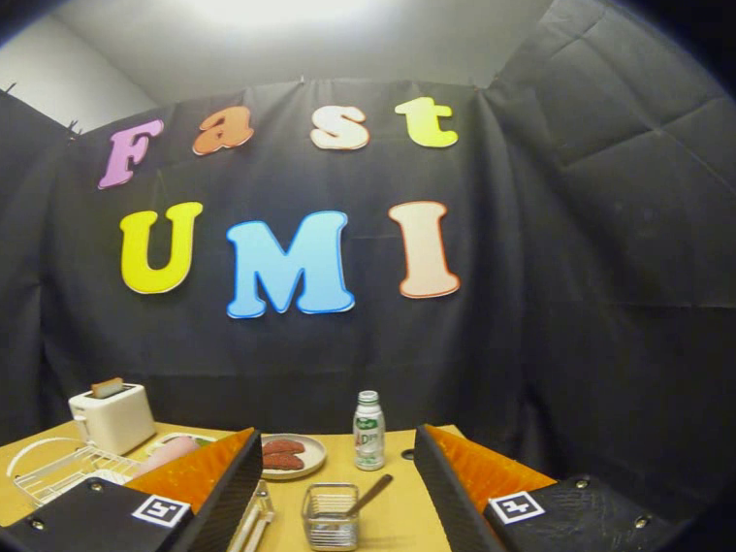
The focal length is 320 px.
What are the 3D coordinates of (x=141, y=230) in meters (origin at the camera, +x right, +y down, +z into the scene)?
(-0.758, -0.201, 0.871)

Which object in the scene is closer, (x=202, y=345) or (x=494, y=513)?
(x=494, y=513)

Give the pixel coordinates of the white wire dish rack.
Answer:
(57, 470)

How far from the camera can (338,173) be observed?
94.2 cm

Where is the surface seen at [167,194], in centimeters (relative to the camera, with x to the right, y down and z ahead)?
(-68.1, -34.5, 91.2)

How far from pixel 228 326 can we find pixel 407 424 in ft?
1.946

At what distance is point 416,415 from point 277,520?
0.524 metres

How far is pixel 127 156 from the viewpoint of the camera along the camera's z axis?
0.945 m

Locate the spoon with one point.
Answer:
(369, 495)

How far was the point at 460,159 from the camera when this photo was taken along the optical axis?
946mm

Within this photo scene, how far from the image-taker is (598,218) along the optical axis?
62.3cm

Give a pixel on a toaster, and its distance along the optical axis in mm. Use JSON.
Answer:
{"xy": [112, 416], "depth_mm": 472}

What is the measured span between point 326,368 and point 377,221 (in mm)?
488

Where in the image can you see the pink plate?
(170, 453)

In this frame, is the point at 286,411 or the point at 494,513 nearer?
the point at 494,513

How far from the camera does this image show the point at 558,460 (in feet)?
1.961

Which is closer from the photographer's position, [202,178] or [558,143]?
[558,143]

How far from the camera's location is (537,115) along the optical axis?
0.776 meters

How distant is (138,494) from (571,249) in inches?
35.62

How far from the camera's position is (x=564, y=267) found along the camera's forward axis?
2.377 feet

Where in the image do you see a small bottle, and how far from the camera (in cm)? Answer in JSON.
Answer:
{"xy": [369, 430], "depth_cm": 52.7}

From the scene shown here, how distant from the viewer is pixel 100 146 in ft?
3.088

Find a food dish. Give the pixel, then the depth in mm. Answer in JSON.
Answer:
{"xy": [291, 460], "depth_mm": 544}
